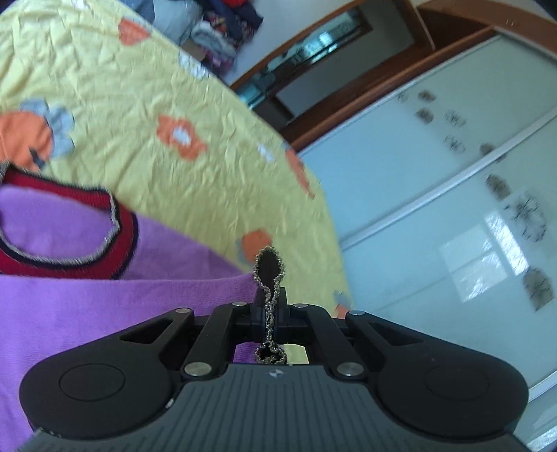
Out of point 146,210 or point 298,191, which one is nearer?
point 146,210

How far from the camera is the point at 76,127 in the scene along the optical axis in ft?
0.637

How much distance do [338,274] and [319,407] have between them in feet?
1.753

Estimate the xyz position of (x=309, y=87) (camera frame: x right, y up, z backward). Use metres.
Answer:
(0.497, 2.159, -3.404)

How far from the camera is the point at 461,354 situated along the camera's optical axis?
5.7 cm

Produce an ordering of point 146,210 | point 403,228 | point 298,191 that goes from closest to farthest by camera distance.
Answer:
point 146,210 → point 298,191 → point 403,228

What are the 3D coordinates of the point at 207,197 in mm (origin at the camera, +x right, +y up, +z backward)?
(-89, 46, -327)

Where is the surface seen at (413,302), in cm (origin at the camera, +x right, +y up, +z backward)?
(44.3, -22.5, -72.8)

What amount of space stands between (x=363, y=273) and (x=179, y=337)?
35.04 inches

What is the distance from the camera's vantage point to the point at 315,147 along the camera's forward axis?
1453 mm

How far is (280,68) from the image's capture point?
3.360m

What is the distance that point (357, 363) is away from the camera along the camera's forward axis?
2.44 inches

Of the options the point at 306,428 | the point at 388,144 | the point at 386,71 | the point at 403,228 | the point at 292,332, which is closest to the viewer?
the point at 306,428

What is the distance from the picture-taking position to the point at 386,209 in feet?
3.113

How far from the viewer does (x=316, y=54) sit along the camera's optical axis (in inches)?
124.10

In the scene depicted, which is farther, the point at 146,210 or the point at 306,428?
the point at 146,210

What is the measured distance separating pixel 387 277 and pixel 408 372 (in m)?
0.851

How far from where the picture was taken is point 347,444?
0.119 feet

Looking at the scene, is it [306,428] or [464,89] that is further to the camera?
[464,89]

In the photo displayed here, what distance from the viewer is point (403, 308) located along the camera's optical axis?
741mm

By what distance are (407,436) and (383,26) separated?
3918 millimetres

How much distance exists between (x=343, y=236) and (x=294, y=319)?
0.962 meters

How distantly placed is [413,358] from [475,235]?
2.857 feet
